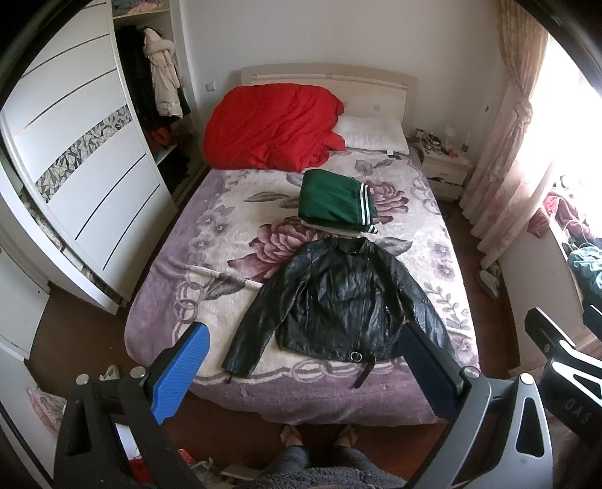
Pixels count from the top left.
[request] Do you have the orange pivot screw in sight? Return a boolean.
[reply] False
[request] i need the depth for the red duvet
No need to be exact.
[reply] About 1.2 m.
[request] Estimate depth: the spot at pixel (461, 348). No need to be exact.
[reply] About 0.5 m.
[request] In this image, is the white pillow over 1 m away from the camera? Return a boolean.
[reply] True
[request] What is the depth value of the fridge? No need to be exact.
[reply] Not in view.
